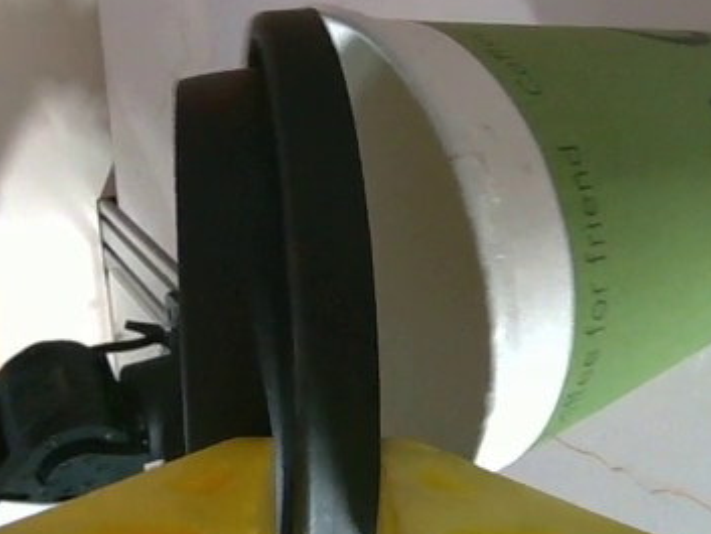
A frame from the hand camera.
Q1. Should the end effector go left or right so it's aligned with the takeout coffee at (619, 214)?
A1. Right, that's it.

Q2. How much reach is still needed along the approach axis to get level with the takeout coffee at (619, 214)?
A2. Approximately 3.2 centimetres.

